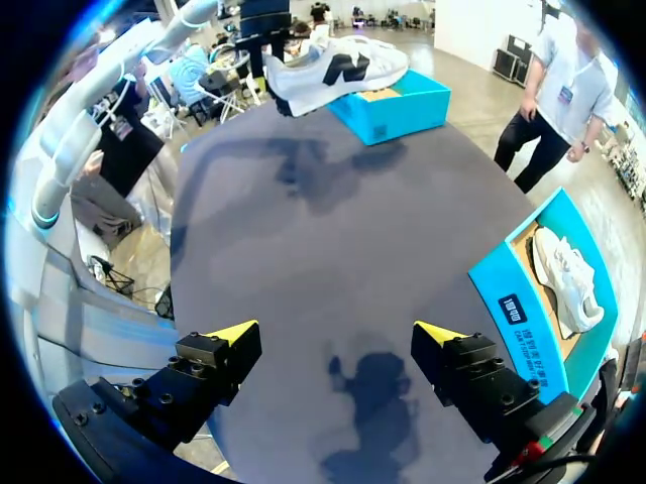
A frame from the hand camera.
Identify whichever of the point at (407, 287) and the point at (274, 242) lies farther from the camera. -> point at (274, 242)
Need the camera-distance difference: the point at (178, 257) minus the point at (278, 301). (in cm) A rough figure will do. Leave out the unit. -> 8
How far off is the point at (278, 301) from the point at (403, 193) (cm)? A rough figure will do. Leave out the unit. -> 35
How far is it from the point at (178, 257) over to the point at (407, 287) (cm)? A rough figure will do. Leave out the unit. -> 58
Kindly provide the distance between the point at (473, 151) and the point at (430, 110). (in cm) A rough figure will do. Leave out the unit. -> 18
